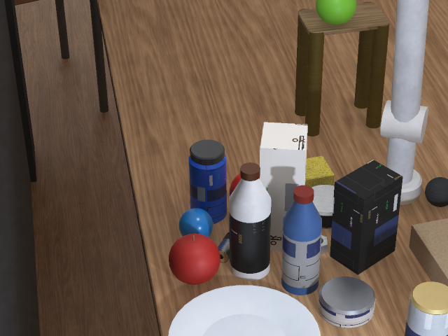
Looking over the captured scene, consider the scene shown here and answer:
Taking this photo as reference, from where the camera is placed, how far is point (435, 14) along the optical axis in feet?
7.86

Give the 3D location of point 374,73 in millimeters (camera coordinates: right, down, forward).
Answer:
(277, -174, 1952)

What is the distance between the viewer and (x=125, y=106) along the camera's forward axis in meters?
2.09

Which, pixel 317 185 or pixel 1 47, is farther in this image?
pixel 1 47

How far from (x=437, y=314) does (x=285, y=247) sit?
272 mm

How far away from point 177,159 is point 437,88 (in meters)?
0.57

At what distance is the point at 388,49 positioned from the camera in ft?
7.44

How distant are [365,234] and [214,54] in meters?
0.75

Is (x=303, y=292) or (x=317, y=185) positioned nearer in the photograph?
(x=303, y=292)

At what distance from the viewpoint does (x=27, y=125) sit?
9.637 ft

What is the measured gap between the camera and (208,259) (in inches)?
63.87

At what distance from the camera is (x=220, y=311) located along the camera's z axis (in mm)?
1601

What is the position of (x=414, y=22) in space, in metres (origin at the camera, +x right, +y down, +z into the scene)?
(0.287, -0.219, 1.591)

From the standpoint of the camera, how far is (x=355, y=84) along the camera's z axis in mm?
2058

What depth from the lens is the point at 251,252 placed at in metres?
1.64

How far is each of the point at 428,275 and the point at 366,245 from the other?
112 mm

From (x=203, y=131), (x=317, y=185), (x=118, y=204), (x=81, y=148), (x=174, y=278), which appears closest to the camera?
(x=174, y=278)
